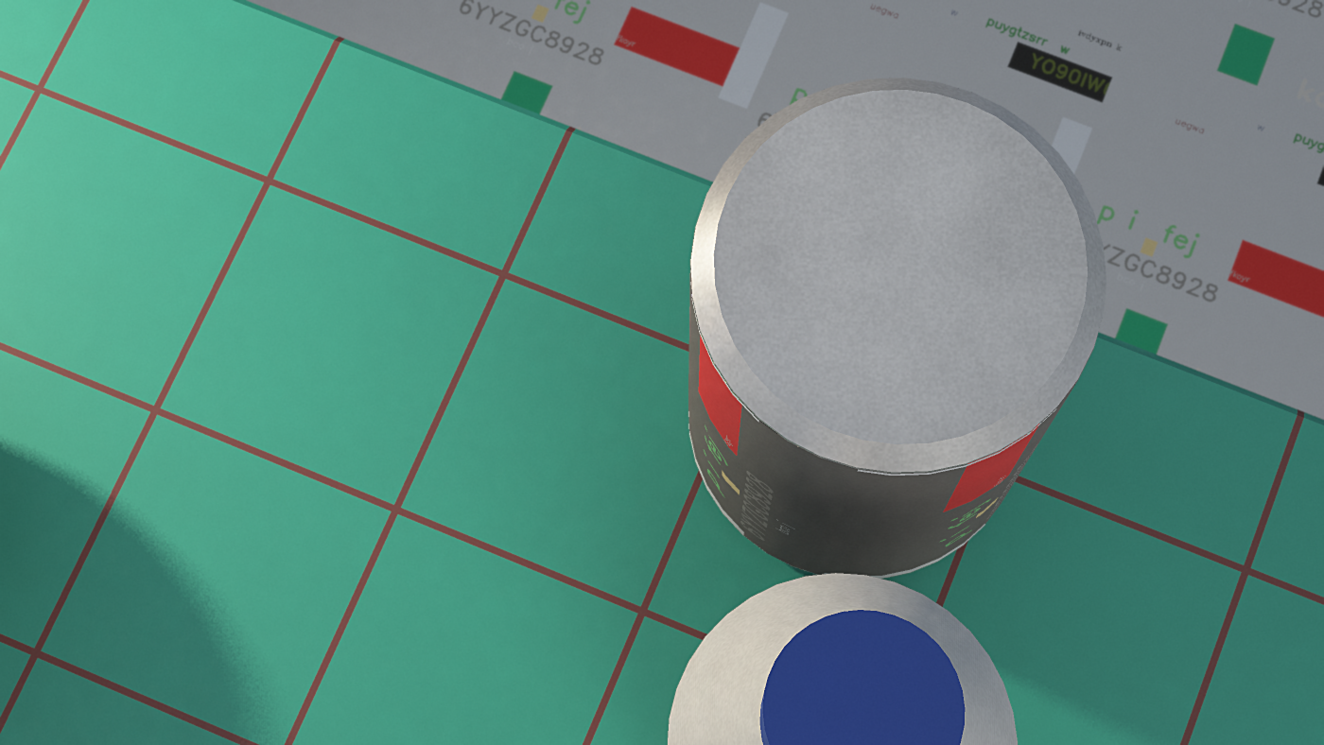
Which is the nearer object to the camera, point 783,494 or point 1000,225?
point 1000,225

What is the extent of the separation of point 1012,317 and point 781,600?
6.6 cm

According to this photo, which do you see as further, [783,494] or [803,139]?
[783,494]

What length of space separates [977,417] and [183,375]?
0.656 ft

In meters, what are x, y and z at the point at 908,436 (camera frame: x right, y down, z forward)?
(0.043, 0.011, 0.397)

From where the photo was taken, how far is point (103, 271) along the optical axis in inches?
20.57

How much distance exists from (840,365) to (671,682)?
0.12 m

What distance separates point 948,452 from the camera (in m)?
0.40

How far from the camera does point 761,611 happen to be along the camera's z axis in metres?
0.39

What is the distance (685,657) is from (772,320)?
11.9cm

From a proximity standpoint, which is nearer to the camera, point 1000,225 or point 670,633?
point 1000,225

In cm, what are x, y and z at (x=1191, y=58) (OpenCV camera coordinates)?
(33.3, -19.8, 144.7)

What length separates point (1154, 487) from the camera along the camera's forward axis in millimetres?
507

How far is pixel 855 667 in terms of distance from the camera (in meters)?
0.34

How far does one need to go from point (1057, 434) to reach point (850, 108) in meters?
0.13

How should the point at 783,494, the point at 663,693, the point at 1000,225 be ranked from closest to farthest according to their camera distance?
the point at 1000,225 → the point at 783,494 → the point at 663,693

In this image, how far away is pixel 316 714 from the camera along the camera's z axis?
1.624 ft

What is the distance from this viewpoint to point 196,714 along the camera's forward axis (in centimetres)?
49.5

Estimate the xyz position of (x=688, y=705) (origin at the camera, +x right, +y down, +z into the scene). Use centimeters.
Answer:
(0.4, 5.6, 38.3)

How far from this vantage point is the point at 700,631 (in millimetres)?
499

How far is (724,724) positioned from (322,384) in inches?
6.97

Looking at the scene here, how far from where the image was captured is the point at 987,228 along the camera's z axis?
1.337ft

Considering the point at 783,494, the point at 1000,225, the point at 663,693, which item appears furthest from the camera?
the point at 663,693
